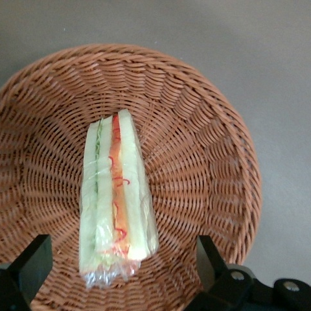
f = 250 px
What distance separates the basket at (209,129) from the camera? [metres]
The basket at (209,129) sits about 0.258 metres away.
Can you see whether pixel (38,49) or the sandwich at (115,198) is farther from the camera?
It's pixel (38,49).
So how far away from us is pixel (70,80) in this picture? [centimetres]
It's roughly 24.6 centimetres from the lens.
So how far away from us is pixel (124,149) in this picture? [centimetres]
The camera is 21.5 centimetres from pixel (124,149).
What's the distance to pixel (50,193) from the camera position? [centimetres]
It's about 27.6 centimetres away.
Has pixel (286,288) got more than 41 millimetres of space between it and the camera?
Yes.
